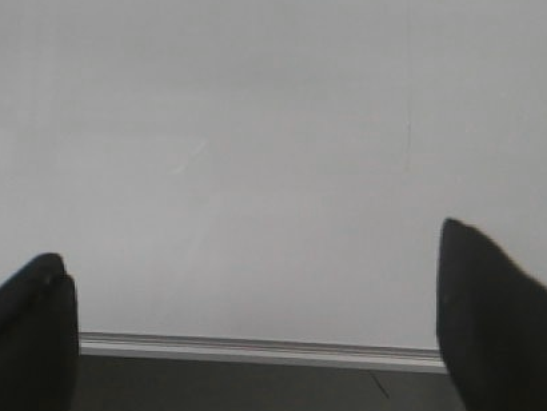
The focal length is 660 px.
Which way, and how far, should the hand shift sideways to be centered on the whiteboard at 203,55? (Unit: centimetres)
left by 2.7
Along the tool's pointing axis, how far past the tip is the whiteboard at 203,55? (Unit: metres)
0.217
